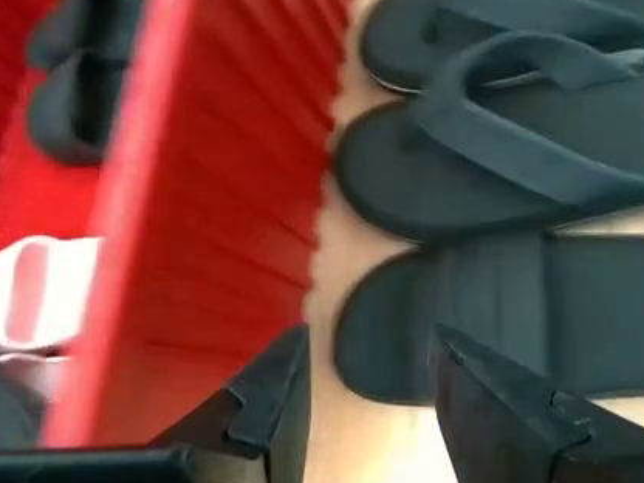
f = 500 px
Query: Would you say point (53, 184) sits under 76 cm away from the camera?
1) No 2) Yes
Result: 2
